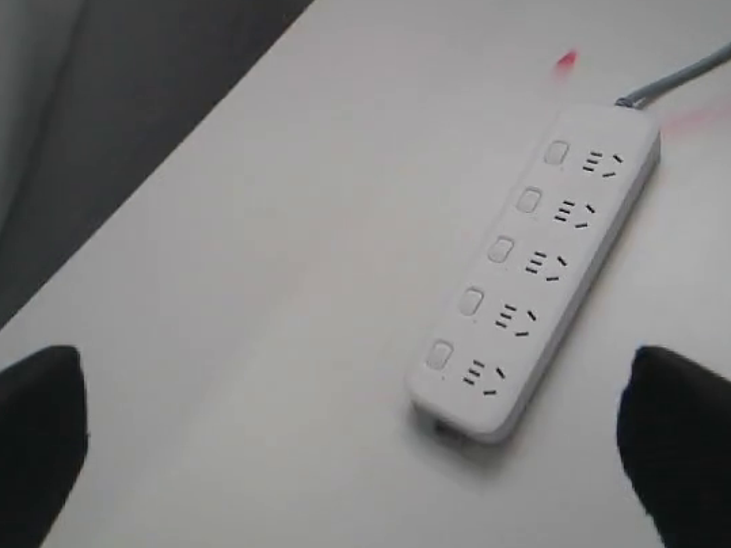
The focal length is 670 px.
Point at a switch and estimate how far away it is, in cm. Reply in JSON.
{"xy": [471, 299], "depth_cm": 43.5}
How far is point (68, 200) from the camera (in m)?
0.89
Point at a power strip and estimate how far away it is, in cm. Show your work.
Location: (483, 360)
Endpoints: (487, 237), (587, 291)
Apparent size = sqrt((587 - 487)^2 + (291 - 237)^2) = 114 px
True size ≈ 7.3 cm
Distance from the camera = focal length * true size / apparent size = 670 * 7.3 / 114 = 42.9 cm
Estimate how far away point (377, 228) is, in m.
0.53
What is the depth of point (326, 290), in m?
0.52
